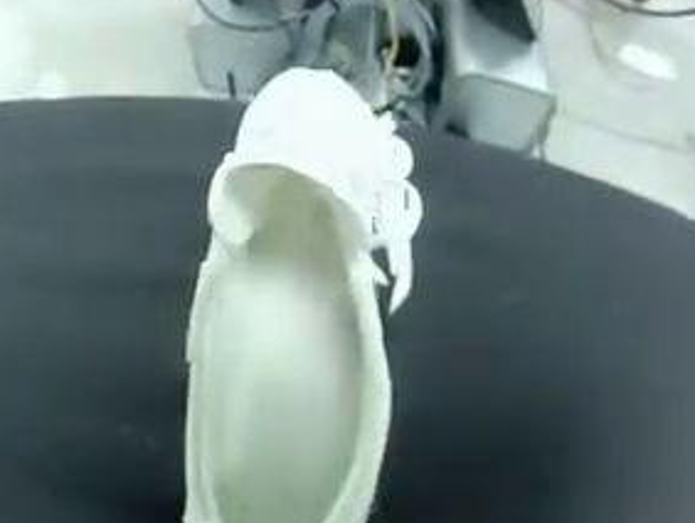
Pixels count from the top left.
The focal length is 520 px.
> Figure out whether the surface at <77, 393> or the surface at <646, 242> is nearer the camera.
The surface at <77, 393>.
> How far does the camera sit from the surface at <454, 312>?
31.4 centimeters.
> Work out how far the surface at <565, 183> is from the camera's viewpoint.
36.4 centimeters.
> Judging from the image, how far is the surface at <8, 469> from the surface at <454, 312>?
29.1 centimeters.
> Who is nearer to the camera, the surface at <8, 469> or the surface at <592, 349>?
The surface at <8, 469>.
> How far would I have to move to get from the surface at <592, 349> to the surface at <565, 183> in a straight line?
12.1 centimeters.
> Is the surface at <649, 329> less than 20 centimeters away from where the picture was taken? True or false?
False.
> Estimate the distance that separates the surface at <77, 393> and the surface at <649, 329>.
38.5 centimeters.
